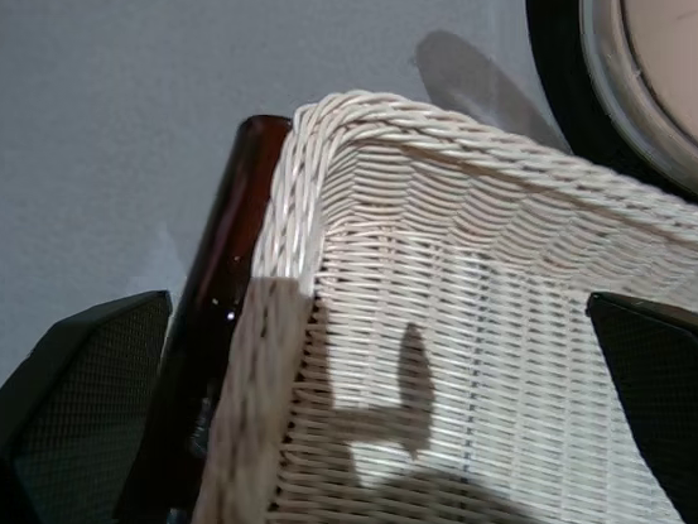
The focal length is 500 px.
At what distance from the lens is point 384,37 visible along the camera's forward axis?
678 mm

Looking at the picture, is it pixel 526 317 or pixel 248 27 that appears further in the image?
pixel 248 27

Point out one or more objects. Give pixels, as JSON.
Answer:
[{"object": "black-rimmed glass door", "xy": [668, 54]}, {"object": "dark brown post", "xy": [221, 331]}]

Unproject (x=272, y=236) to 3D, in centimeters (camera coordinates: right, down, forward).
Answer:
(-2.4, -0.8, 15.4)

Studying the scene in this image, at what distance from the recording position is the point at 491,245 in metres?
0.235

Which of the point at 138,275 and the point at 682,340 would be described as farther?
the point at 138,275

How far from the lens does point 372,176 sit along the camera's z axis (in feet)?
0.671

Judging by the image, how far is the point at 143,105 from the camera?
0.585 meters

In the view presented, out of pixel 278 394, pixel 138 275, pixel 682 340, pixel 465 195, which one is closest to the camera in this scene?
pixel 682 340

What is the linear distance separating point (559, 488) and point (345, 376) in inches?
4.32

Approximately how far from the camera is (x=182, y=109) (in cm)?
59.2

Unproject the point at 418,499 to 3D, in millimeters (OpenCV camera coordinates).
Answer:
(29, 98, 205)

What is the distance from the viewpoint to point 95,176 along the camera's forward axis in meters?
0.549

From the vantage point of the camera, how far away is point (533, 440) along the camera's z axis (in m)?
0.225

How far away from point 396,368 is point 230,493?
100mm

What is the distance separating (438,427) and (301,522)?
6.9 centimetres

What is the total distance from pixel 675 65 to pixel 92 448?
30.6 cm

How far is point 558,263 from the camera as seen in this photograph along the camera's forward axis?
0.238 m
